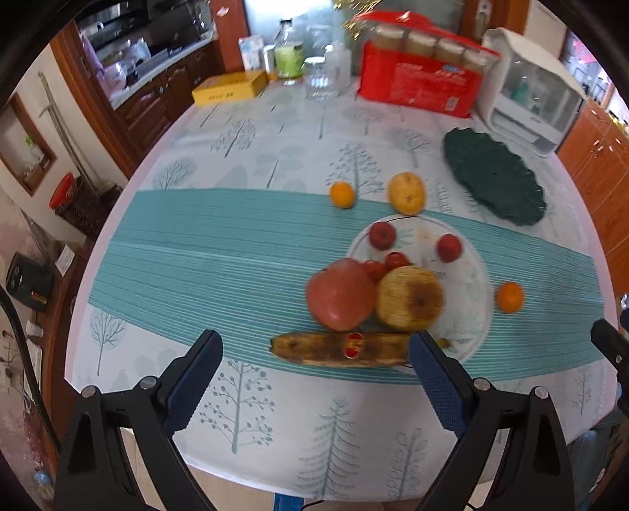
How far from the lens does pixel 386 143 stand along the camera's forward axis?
0.367 metres

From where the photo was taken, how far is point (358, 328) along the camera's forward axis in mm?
238

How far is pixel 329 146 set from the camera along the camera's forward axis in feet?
1.199

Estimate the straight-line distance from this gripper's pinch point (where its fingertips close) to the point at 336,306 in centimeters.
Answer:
7.4

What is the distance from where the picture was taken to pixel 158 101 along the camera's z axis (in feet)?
3.258

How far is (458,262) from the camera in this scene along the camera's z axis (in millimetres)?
269

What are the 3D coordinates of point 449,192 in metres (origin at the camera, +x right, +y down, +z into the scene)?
(0.210, -0.114, 0.318)

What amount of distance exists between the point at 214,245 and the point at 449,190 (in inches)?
13.83

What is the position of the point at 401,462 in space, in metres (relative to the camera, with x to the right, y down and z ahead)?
(0.091, 0.202, 0.175)

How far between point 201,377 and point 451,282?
27.5 cm

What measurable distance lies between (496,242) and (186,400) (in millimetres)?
388

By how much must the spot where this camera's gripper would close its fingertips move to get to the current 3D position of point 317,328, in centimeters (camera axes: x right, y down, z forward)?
(0.4, 3.0, 11.3)

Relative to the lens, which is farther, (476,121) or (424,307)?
(476,121)

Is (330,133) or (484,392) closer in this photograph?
(484,392)

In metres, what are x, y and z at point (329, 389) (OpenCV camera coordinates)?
(0.016, 0.122, 0.216)

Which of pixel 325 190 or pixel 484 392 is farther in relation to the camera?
pixel 325 190

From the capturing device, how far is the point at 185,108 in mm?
1259

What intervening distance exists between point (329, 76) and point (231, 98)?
244 millimetres

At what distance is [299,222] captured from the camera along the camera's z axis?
0.300m

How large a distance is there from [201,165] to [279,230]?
0.212m

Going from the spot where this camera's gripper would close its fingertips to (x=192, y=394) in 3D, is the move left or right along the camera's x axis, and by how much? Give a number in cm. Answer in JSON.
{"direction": "left", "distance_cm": 4.7}

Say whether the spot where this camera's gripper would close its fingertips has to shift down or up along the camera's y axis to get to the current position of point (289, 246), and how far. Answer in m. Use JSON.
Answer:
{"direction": "up", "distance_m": 0.058}

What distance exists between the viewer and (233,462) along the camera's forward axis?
0.181 meters

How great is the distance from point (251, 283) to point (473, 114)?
670 mm

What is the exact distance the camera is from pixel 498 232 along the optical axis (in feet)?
0.938

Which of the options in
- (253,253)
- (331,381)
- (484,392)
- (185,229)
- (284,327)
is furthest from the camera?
(185,229)

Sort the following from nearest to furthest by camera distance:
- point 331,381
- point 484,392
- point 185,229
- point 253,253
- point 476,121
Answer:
point 484,392 < point 331,381 < point 253,253 < point 185,229 < point 476,121
